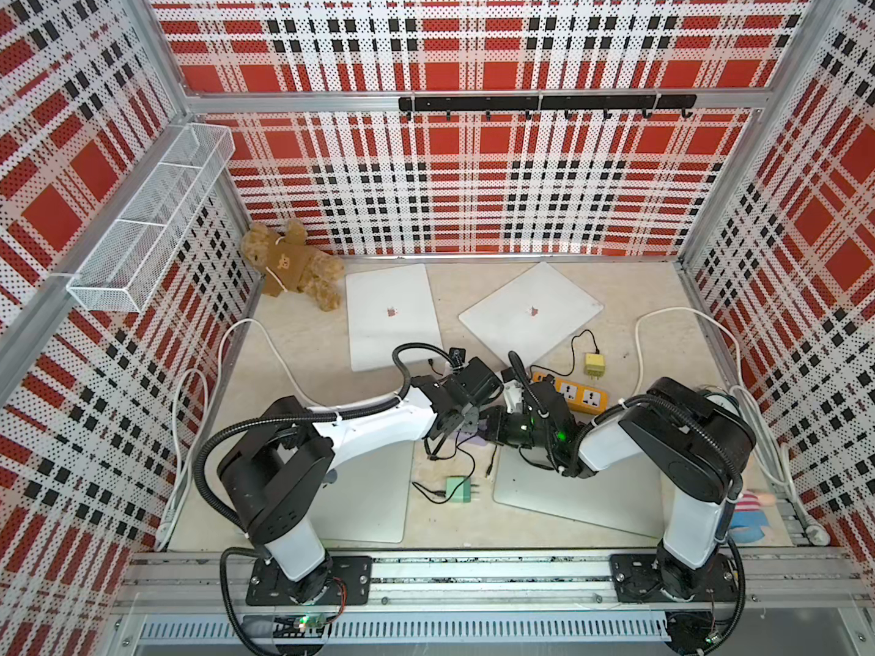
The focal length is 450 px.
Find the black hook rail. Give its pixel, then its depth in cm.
(527, 104), 90.0 cm
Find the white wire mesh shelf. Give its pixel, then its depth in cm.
(119, 272), 69.5 cm
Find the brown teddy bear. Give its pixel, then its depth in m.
(286, 261), 1.115 m
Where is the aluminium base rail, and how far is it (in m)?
(422, 604), 0.739 m
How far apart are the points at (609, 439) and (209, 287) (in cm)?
91.8
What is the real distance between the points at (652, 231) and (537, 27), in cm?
63.4
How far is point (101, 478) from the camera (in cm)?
71.4
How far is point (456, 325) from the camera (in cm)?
109.7
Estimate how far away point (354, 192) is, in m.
1.12
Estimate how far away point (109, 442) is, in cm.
72.8
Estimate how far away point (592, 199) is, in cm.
115.5
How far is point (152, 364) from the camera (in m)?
0.83
